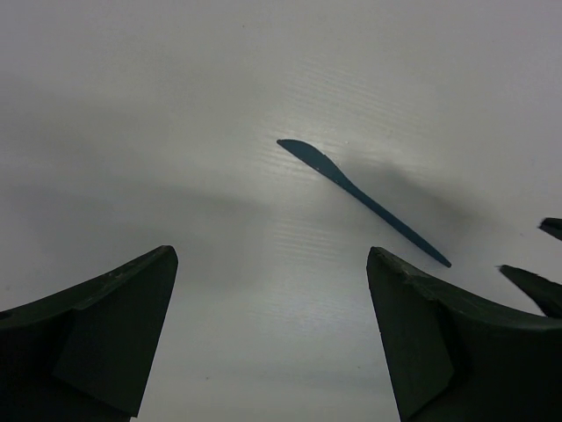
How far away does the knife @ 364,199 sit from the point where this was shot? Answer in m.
0.279 m
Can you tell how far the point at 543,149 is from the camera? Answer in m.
0.304 m
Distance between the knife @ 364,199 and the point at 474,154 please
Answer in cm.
10.6 cm
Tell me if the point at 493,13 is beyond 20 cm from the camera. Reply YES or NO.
YES
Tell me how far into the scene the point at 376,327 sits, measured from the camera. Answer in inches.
11.9 in
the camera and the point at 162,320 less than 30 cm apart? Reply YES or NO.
YES
